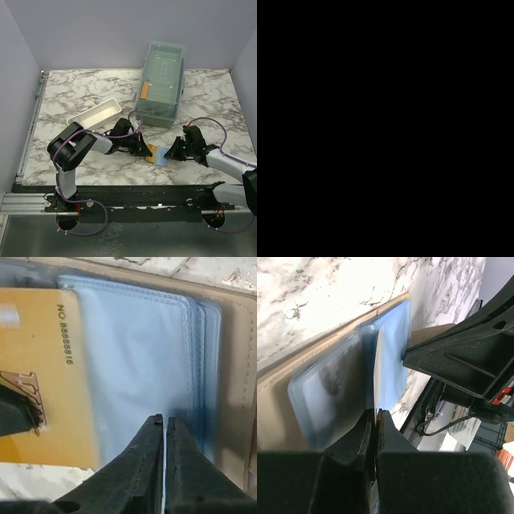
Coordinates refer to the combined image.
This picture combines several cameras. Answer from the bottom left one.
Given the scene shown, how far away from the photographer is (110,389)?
0.545 ft

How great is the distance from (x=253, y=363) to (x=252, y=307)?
1.8 centimetres

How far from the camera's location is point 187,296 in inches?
5.19

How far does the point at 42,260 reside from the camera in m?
0.175

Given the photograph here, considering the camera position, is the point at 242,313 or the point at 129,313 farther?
the point at 129,313

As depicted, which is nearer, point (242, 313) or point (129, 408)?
point (242, 313)

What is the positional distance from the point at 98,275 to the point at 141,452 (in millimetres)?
77

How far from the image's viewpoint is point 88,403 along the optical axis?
0.177 meters

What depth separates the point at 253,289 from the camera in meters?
0.117

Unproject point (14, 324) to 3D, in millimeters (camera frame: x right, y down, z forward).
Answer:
(-42, -23, 165)

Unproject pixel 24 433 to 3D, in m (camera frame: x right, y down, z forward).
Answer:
(-0.045, 0.021, 0.194)

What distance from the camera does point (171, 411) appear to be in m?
0.151

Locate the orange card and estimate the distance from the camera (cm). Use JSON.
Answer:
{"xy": [35, 368], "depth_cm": 17.5}

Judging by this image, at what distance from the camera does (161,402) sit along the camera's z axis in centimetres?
15.2

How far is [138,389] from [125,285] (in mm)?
38

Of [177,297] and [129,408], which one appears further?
[129,408]

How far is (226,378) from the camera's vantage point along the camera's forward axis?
0.135 meters

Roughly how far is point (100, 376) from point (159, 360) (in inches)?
1.21
